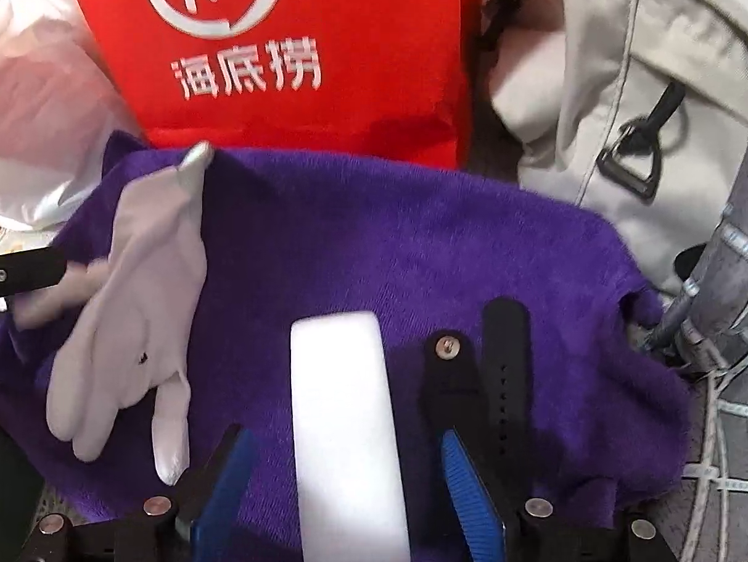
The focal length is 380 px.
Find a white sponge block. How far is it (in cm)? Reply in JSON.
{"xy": [347, 446], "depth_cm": 9.9}
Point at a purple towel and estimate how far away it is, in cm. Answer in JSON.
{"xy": [402, 236], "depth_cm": 19.3}
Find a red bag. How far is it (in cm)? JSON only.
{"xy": [279, 26], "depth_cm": 13.3}
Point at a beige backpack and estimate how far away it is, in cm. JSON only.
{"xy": [606, 57], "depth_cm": 10.3}
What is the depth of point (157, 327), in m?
0.16
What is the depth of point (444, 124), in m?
0.16
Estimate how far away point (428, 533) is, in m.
0.13
